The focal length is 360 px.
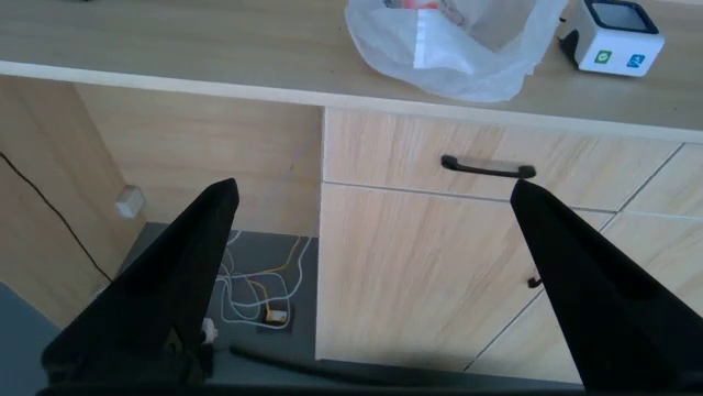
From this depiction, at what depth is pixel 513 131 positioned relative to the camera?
0.454m

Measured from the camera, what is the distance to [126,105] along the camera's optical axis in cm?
98.8

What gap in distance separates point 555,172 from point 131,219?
1.336 meters

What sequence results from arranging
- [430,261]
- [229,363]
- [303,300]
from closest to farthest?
[430,261]
[229,363]
[303,300]

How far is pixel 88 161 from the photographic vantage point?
3.415 feet

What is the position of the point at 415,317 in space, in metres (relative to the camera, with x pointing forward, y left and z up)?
(0.846, -0.146, -0.258)

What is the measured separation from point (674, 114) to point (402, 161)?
0.352 metres

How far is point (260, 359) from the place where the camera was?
1.131 meters

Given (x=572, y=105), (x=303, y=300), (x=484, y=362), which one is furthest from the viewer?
(x=303, y=300)

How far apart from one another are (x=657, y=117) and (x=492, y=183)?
21.1 cm

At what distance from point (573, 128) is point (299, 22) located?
41.4 centimetres

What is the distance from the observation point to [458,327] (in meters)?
0.873

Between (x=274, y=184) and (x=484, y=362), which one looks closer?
(x=484, y=362)

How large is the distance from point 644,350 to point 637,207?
0.600m

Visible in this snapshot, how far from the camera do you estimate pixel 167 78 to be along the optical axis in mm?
424

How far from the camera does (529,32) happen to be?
15.72 inches

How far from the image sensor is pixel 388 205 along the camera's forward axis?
56.7 cm

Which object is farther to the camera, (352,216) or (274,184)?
(274,184)

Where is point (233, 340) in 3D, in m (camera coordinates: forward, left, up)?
(1.169, 0.389, -0.433)

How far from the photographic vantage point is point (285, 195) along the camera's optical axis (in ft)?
4.021

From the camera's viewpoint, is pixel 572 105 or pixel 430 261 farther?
pixel 430 261

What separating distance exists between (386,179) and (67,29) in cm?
48.7

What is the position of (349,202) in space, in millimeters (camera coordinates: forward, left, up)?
(570, 6, 6)
